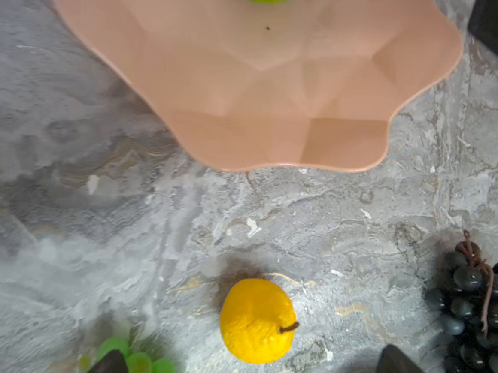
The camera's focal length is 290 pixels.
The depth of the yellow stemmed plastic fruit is eighteen centimetres.
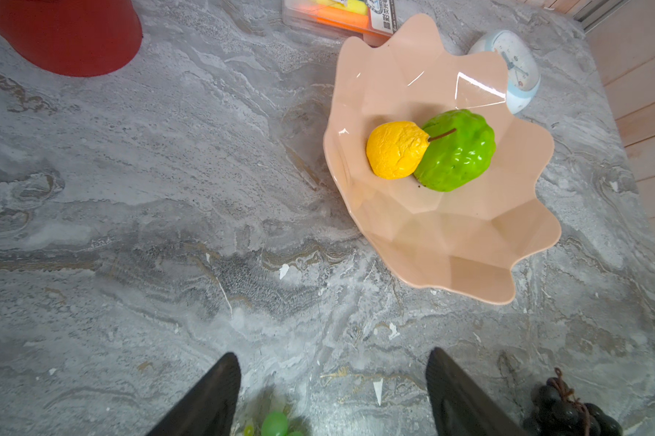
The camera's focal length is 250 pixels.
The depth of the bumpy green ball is twenty-two centimetres.
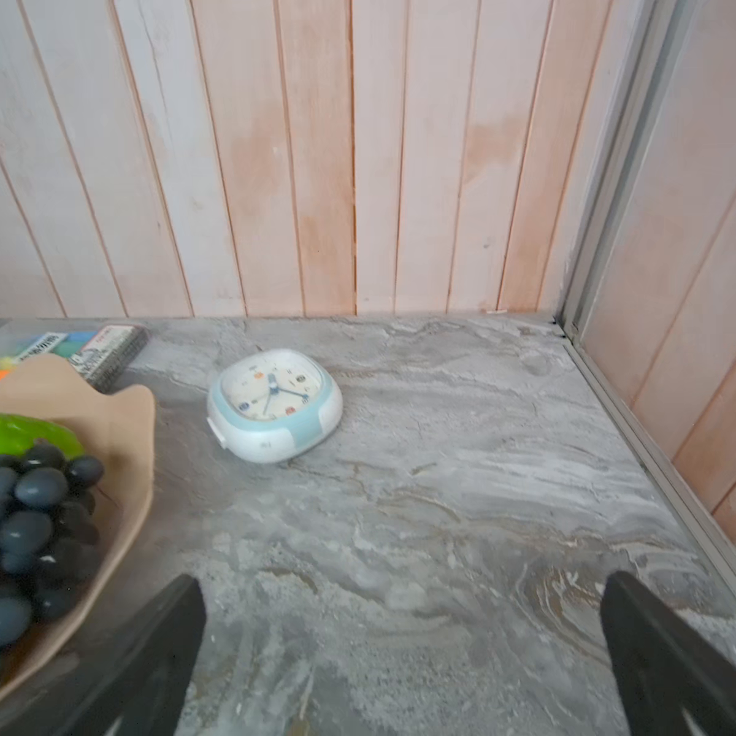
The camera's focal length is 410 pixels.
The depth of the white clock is thirty-three centimetres.
